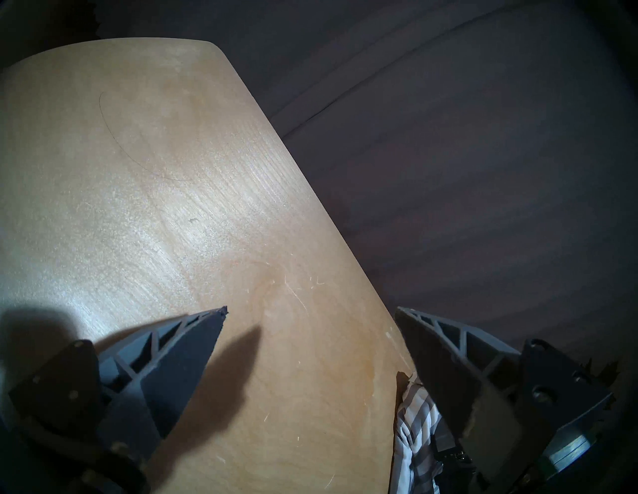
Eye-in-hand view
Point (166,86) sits 19 centimetres from the camera.
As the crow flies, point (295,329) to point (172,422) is 16 centimetres.
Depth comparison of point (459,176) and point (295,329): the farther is point (459,176).
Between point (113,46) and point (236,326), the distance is 25 centimetres.
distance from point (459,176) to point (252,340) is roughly 81 centimetres
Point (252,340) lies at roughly 18 centimetres from the camera.
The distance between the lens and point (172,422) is 7 centimetres.
